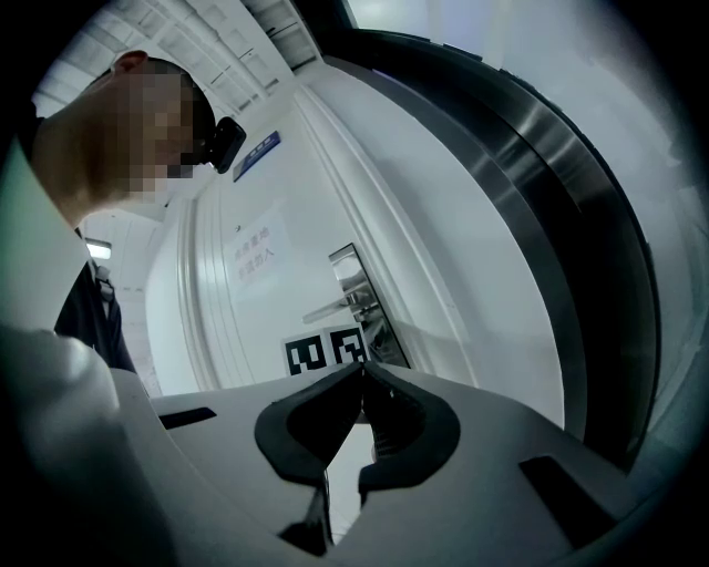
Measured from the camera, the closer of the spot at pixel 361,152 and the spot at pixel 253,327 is the spot at pixel 361,152.
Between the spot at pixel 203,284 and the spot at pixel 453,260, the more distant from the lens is the spot at pixel 203,284.
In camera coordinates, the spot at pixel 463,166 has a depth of 29 cm.
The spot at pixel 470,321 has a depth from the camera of 27 cm.
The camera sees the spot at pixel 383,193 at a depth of 32 cm.
